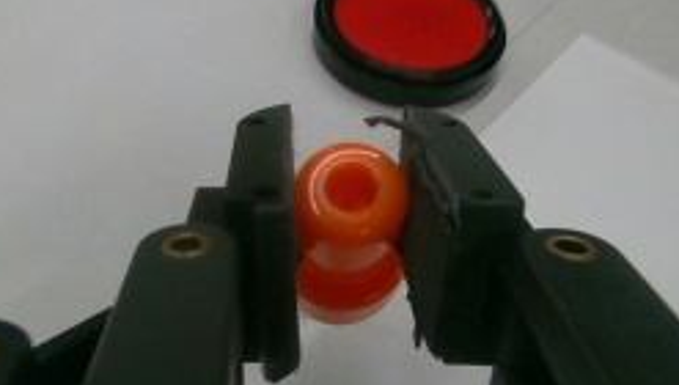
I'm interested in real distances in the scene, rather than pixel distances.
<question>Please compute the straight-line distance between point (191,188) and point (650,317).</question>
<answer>137 mm</answer>
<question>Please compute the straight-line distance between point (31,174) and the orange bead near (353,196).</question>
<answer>116 mm</answer>
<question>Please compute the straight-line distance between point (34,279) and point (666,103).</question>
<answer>218 mm</answer>
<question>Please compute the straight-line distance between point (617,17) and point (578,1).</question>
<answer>16 mm</answer>
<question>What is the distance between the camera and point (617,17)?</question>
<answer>248 mm</answer>
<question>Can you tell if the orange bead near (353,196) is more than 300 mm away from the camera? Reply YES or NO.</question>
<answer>NO</answer>
